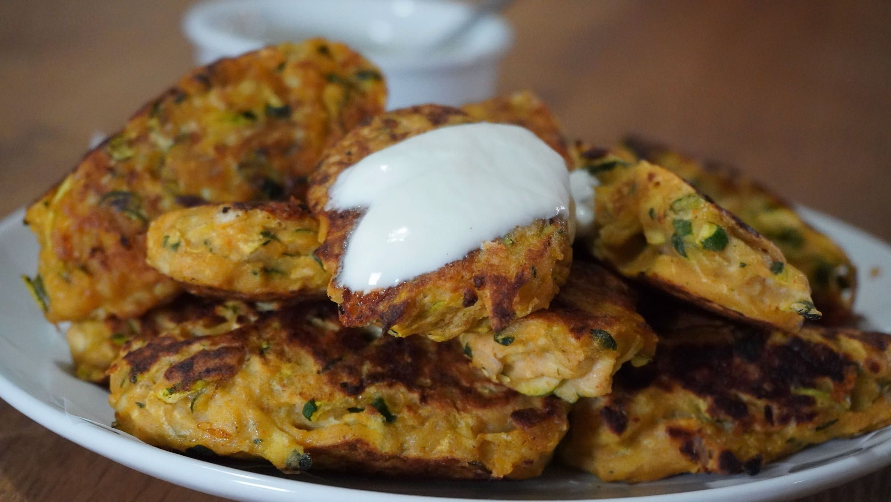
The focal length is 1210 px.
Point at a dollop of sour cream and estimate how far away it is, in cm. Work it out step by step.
Pixel: (443, 199)
Opposite edges: (347, 240), (557, 154)
Size in the image = √((557 - 347)² + (240 - 154)²) = 227 px
Real size ≈ 4.0 cm
Distance from the camera = focal length · real size / size in the image = 1210 · 4.0 / 227 = 21.3 cm
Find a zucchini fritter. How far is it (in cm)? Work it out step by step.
Pixel: (330, 402)
Opposite edges: (113, 373), (566, 427)
Size in the image = √((566 - 113)² + (427 - 373)²) = 456 px
Real size ≈ 8.1 cm
Distance from the camera = focal length · real size / size in the image = 1210 · 8.1 / 456 = 21.5 cm
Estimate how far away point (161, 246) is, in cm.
22.6
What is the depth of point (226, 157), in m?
0.258
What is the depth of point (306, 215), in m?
0.231
